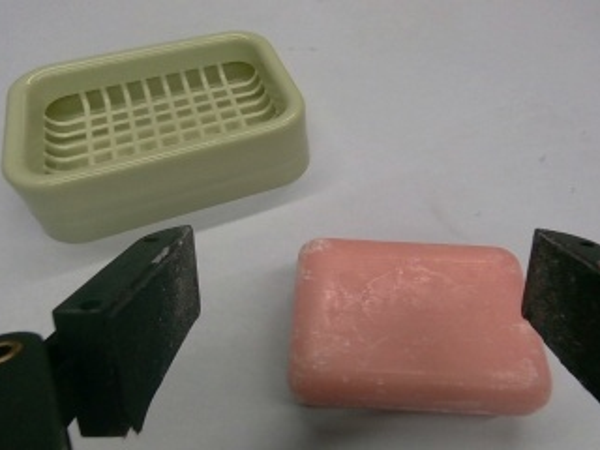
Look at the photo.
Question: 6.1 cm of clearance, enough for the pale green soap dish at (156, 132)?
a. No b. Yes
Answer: a

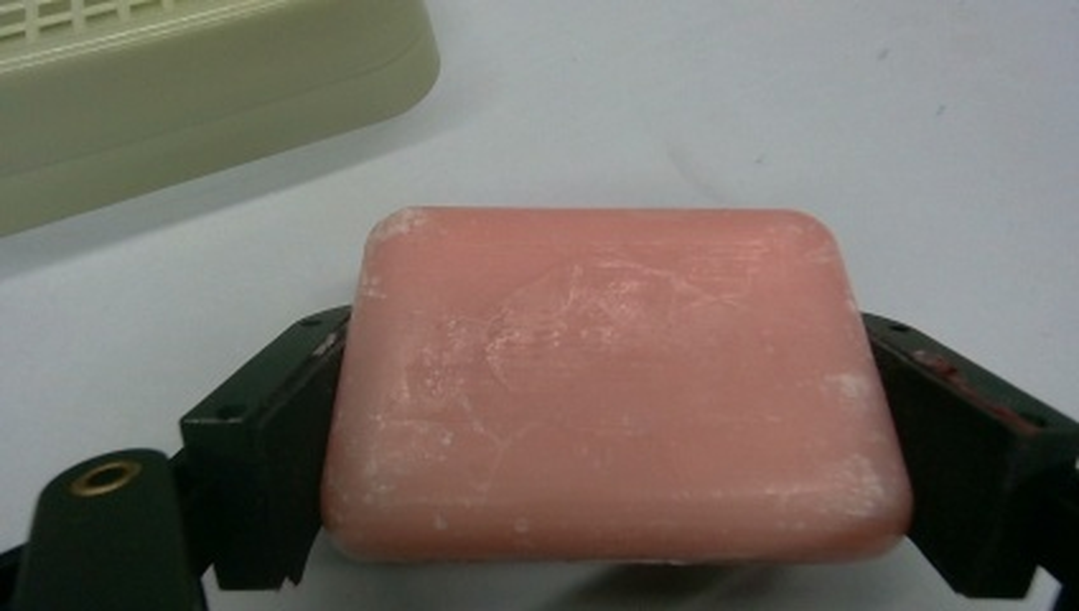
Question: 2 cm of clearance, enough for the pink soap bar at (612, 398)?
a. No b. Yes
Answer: a

